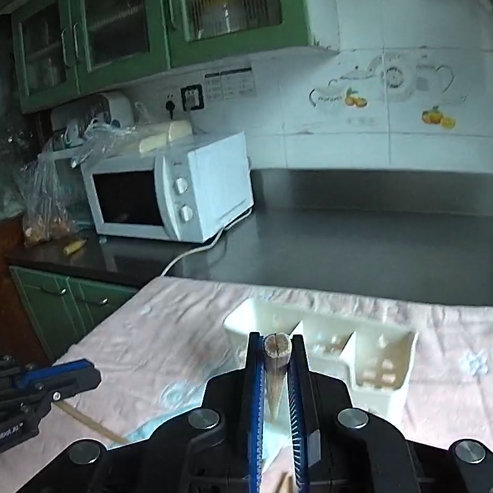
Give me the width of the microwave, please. approx. 256 mm
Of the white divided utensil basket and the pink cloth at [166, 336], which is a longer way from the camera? the pink cloth
